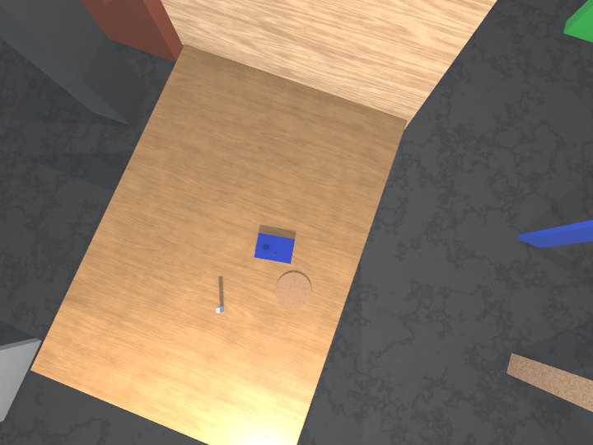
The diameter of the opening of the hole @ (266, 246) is 2.0 cm.
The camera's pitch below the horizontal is 81 deg.
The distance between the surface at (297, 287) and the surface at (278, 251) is 11.8 cm.
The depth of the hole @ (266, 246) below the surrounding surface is 0.9 cm.
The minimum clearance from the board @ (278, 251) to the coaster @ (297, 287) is 2.5 cm.
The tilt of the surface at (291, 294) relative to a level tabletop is 0 deg.
